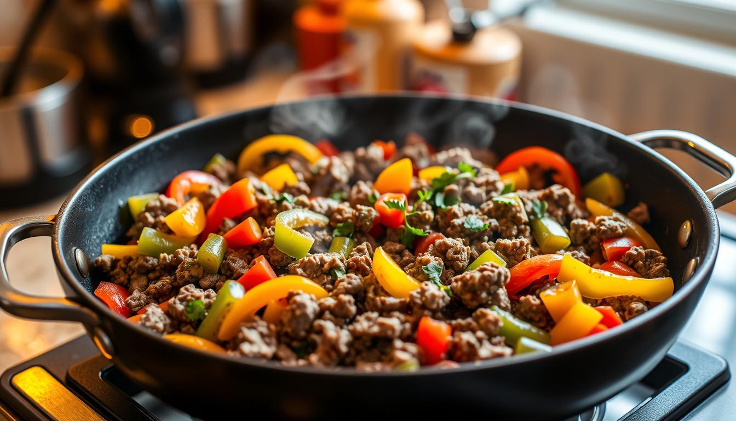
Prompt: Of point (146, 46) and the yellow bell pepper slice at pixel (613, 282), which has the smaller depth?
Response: The yellow bell pepper slice at pixel (613, 282)

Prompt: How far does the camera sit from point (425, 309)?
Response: 48.4 cm

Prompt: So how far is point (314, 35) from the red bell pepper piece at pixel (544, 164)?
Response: 33.3 cm

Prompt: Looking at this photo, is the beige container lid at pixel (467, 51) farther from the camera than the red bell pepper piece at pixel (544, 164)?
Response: Yes

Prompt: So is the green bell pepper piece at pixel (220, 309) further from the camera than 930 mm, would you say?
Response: No

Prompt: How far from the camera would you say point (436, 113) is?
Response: 67.3 cm

